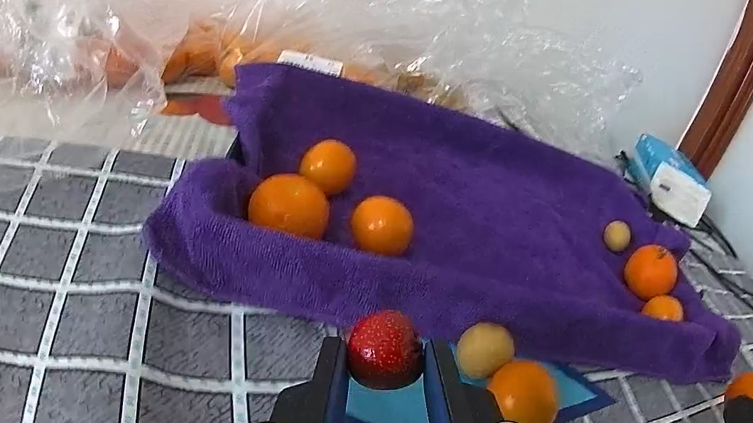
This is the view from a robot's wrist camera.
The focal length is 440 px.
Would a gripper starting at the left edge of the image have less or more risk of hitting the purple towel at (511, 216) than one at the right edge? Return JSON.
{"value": "less"}
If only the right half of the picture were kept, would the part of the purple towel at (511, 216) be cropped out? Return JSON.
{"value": "no"}
